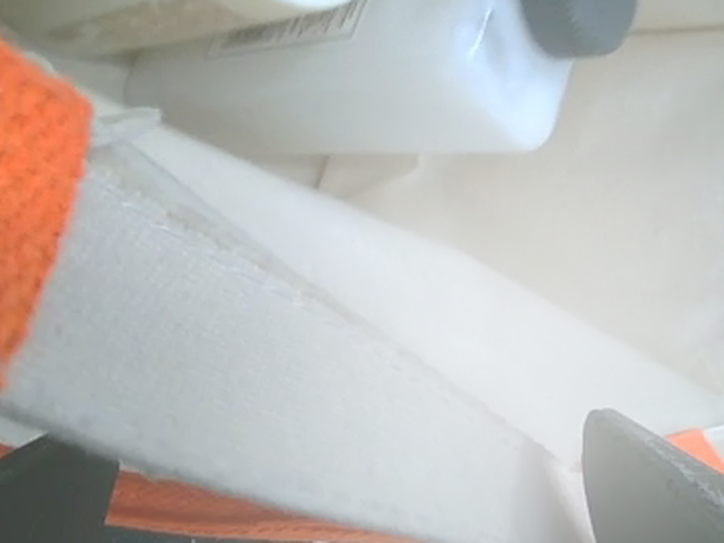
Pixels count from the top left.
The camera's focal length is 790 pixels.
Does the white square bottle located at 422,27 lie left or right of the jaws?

right

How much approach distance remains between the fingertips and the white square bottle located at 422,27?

around 9 centimetres

